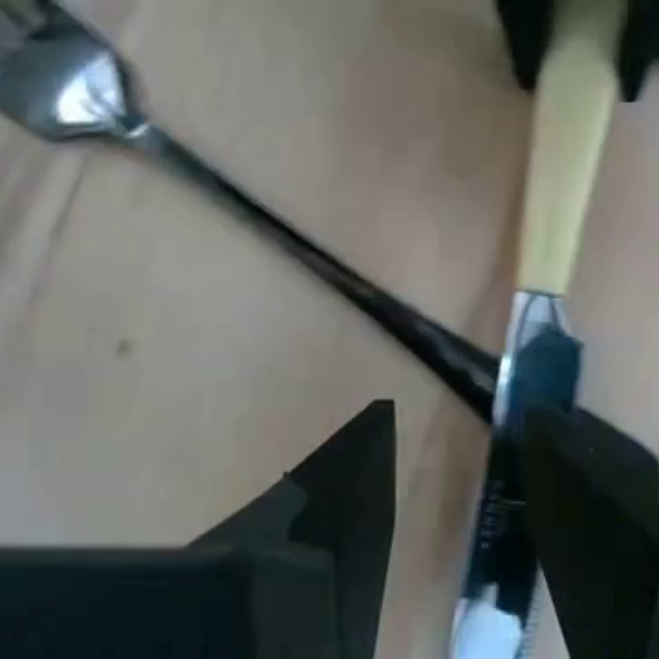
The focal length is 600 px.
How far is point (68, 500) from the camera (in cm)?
11.8
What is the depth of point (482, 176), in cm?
13.6
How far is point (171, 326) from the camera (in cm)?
12.4
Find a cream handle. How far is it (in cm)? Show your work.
Pixel: (577, 79)
Opposite edges: (533, 141), (600, 149)
Size in pixels = √((600 - 533)² + (149 - 141)²) = 67 px
Real size ≈ 1.4 cm
Depth = focal length · real size / size in pixels = 600 · 1.4 / 67 = 12.5 cm
